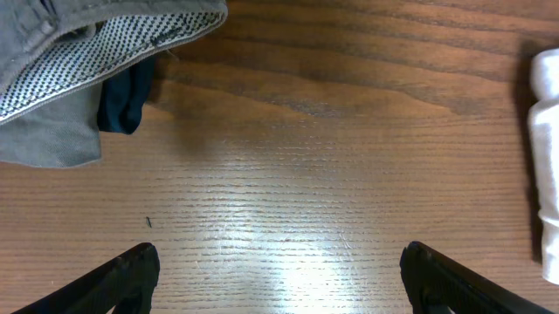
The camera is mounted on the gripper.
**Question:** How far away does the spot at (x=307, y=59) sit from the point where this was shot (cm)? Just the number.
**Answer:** 15.8

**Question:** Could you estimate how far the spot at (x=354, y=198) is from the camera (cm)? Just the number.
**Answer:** 17.4

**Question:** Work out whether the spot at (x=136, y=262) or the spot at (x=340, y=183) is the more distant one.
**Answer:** spot at (x=340, y=183)

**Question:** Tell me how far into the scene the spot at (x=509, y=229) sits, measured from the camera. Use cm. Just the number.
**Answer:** 18.4

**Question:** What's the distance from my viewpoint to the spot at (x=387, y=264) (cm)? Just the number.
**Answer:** 18.3

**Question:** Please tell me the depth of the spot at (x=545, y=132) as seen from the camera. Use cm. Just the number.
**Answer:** 16.8

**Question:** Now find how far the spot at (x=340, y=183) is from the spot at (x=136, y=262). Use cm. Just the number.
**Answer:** 12.0

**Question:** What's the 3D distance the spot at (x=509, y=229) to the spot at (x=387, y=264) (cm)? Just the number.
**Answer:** 8.4

